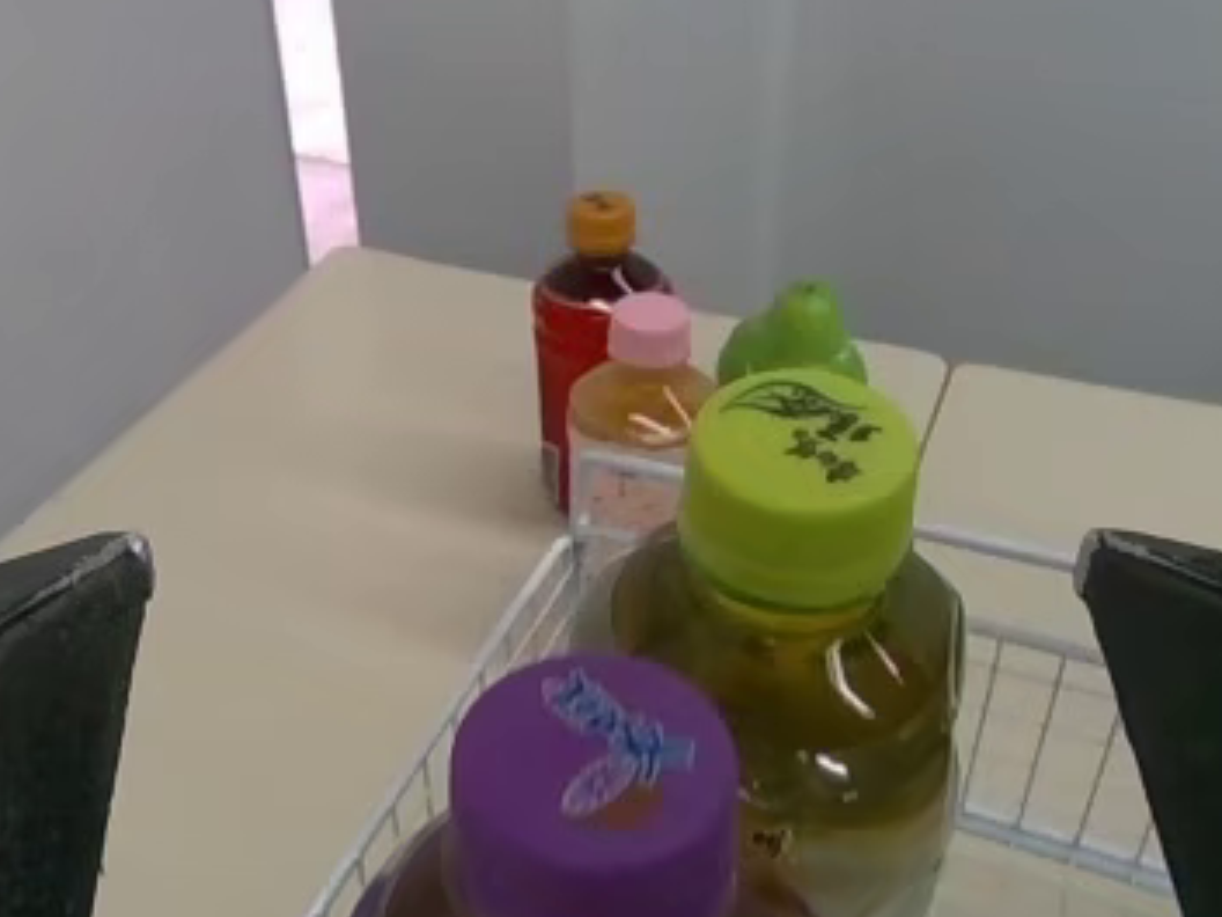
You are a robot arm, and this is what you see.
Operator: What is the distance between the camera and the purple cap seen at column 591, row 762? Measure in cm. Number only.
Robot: 14.3
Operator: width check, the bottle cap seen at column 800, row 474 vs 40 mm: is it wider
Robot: nope
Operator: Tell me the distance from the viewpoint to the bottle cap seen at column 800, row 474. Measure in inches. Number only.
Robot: 7.1
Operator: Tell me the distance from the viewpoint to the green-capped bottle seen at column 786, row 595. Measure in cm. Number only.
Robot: 18.2
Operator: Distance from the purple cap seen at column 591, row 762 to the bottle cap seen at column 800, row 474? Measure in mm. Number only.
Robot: 55
